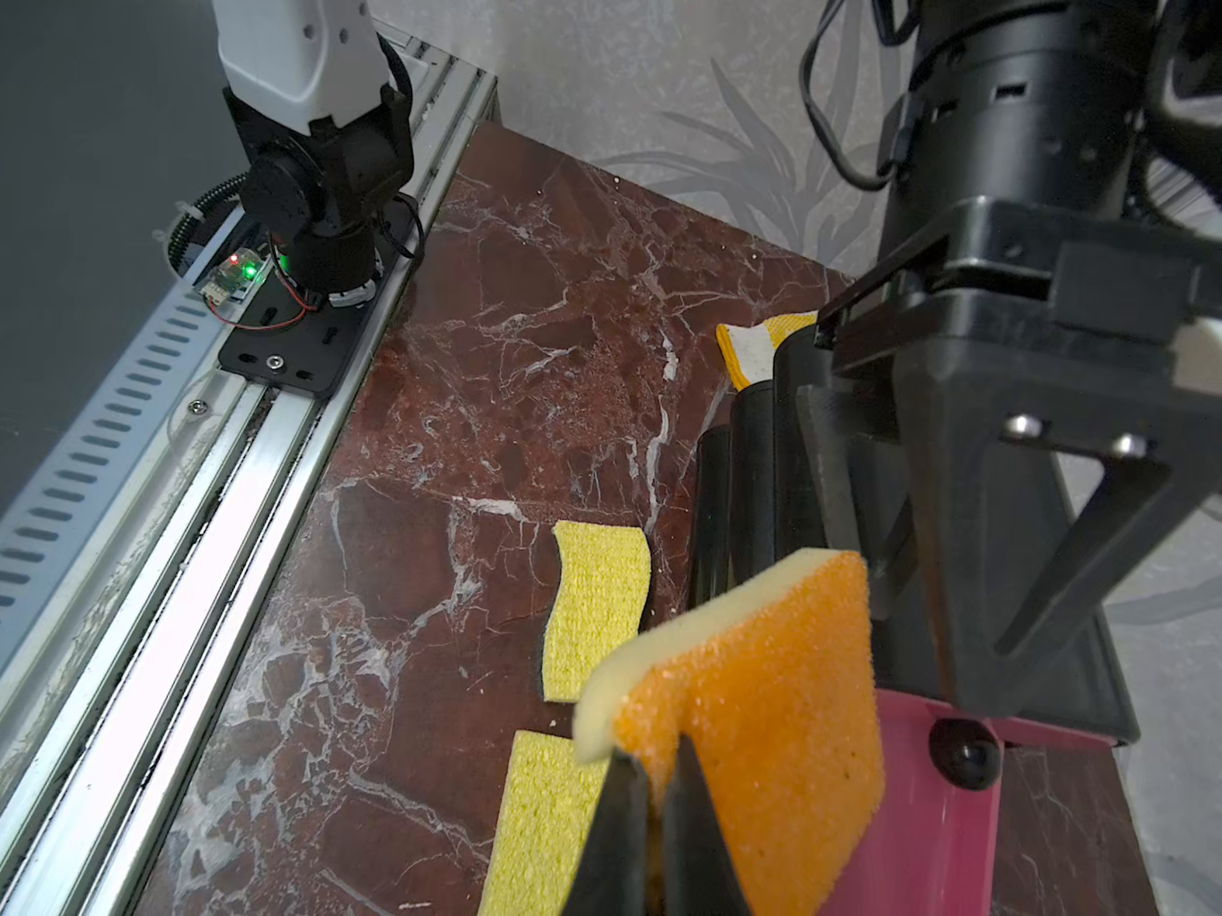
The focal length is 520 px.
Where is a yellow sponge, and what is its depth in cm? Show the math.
Pixel: (605, 555)
Edges: (552, 610), (640, 618)
Size in pixels = sqrt((640 - 552)**2 + (618 - 610)**2) = 88 px
Physical size ~ 6.0 cm
Depth = focal length * physical size / size in pixels = 520 * 6.0 / 88 = 35.5 cm
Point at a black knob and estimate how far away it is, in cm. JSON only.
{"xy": [963, 746], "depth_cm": 24.7}
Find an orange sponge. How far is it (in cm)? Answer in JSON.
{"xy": [751, 674], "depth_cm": 9.5}
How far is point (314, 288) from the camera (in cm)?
37.3
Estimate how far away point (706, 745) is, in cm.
8.5
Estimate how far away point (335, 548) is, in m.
0.333
